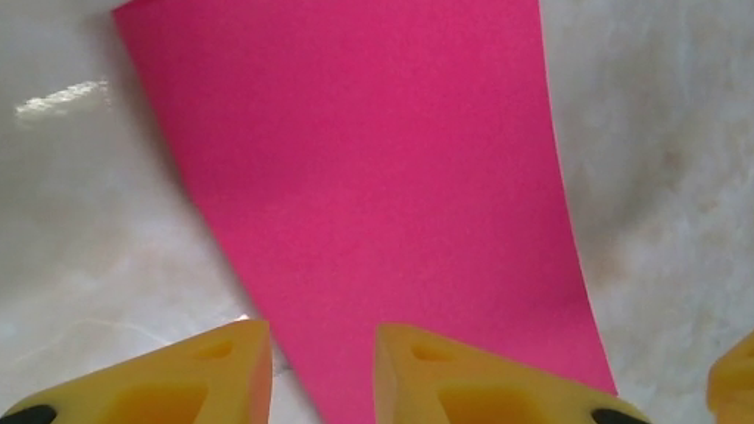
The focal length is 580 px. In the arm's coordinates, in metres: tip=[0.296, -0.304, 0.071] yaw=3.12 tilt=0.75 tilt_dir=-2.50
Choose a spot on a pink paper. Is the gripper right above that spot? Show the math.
Pink paper: at (346, 87)
Where the gripper would land: (184, 275)
Gap right in the image ≈ 0.045 m
Gap up in the image ≈ 0.047 m
Image right, in the arm's axes = (cos(yaw), sin(yaw)) = (cos(3.12), sin(3.12)) = (-1.000, 0.022)
Image up, in the arm's axes = (-sin(yaw), cos(yaw)) = (-0.022, -1.000)
Move = gap right * image right + gap up * image up = 0.045 * (-1.000, 0.022) + 0.047 * (-0.022, -1.000) = (-0.046, -0.046) m
Target = tip + move = (0.296, -0.304) + (-0.046, -0.046) = (0.250, -0.350) m
Distance to move = sqrt((-0.046)^2 + (-0.046)^2) = 0.065 m
Lined up (within 0.02 m)? 0.065 >= 0.02, so no
